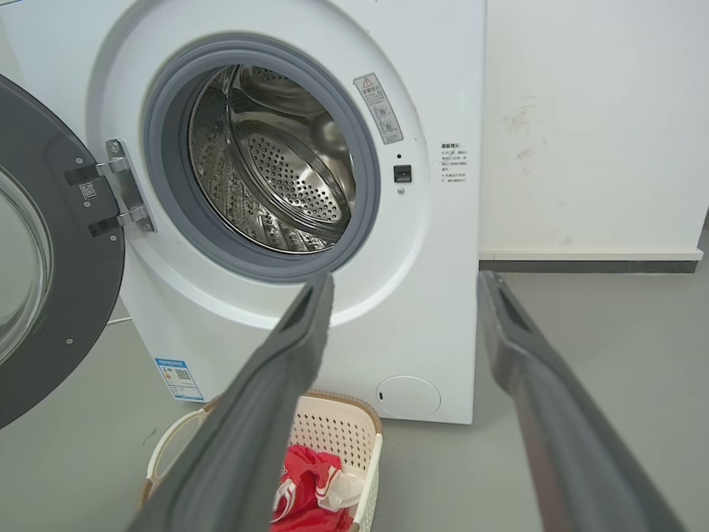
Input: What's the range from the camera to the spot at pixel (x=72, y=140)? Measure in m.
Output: 0.501
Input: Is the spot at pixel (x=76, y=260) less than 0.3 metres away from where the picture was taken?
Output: No
